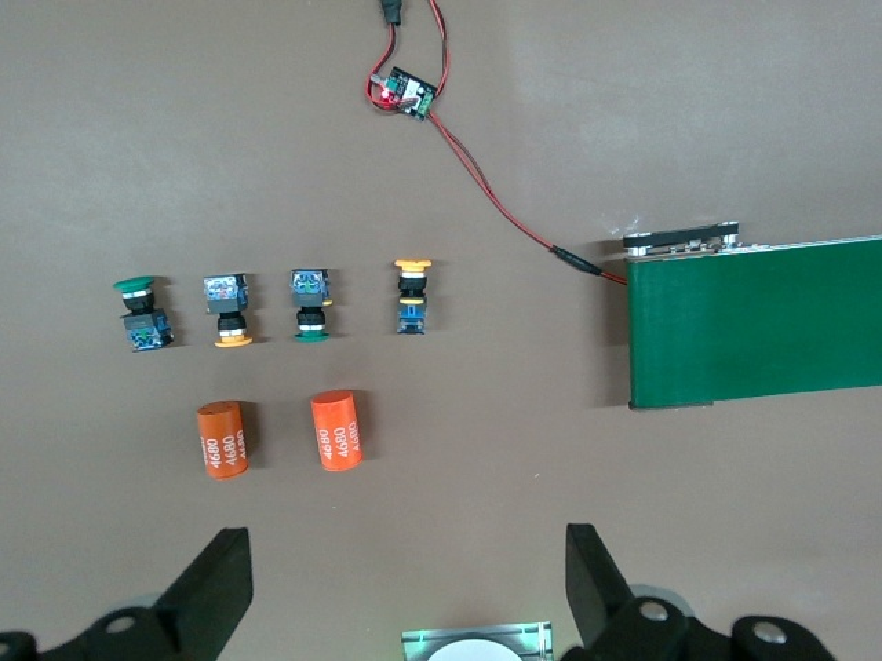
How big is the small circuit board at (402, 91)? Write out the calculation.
Physical size ≈ 5.1 cm
Endpoints: (384, 82), (430, 105)
Size in the image = √((430 − 384)² + (105 − 82)²) = 51 px
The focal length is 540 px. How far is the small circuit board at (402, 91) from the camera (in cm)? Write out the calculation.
Depth = focal length × physical size / size in the image = 540 × 5.1 / 51 = 54.0 cm
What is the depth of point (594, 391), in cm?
61.4
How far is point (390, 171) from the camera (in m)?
0.562
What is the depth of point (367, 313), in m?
0.599
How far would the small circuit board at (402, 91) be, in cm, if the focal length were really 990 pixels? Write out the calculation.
Depth = focal length × physical size / size in the image = 990 × 5.1 / 51 = 99.0 cm
